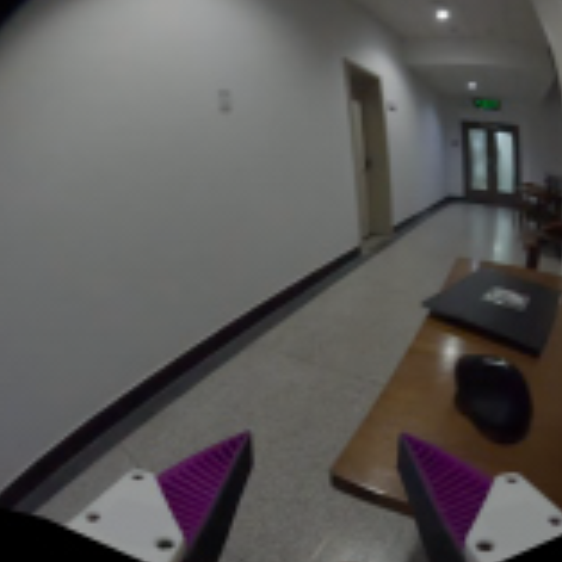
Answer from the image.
closest to cam between the spot at (195, 255) and the black mouse? If it isn't there, say "missing".
the black mouse

How far away does the spot at (402, 209) sit from the point where this was shot?
13.2 feet

Could you estimate how far the brown wooden table at (424, 420) is from the camera? If it isn't there, say "missing".
0.9 feet

How far from the camera would you say the door at (492, 162) is? If it isn't there, say "missing".
16.6 feet

